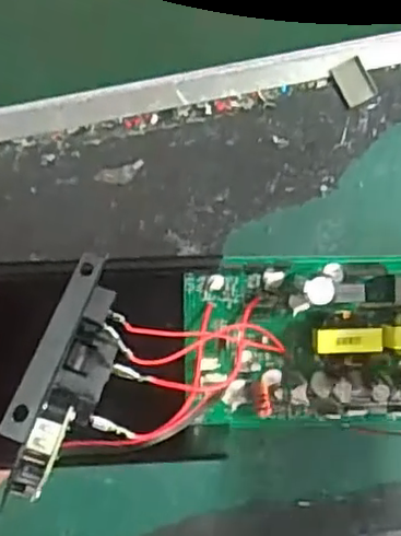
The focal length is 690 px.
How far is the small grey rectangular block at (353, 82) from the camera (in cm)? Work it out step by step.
Opposite edges: (342, 62), (364, 103)
Real span ≈ 2.6 cm
Apparent span = sqrt((364 - 342)^2 + (103 - 62)^2) = 47 px
Distance = focal length * real span / apparent span = 690 * 2.6 / 47 = 38.2 cm
